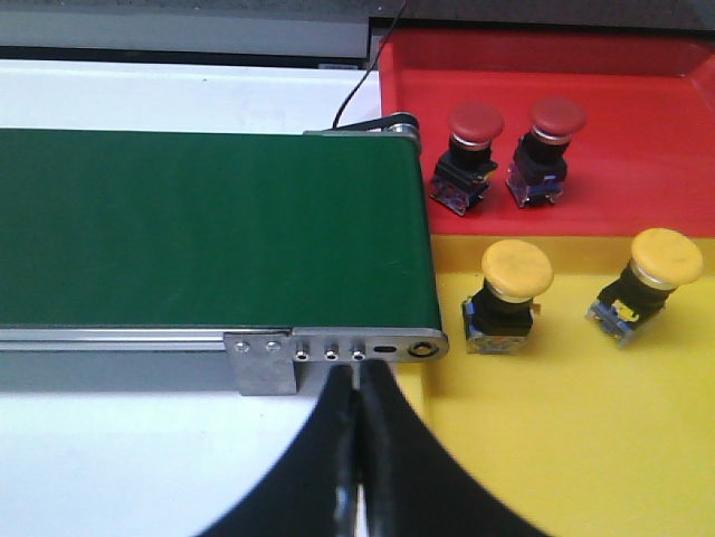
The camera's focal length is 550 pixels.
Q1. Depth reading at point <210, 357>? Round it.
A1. 13 inches.

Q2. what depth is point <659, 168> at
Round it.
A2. 18 inches.

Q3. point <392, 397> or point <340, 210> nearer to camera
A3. Point <392, 397>.

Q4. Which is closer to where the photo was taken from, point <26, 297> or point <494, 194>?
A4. Point <26, 297>.

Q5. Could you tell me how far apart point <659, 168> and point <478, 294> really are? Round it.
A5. 10 inches.

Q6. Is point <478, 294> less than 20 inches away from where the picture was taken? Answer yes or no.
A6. Yes.

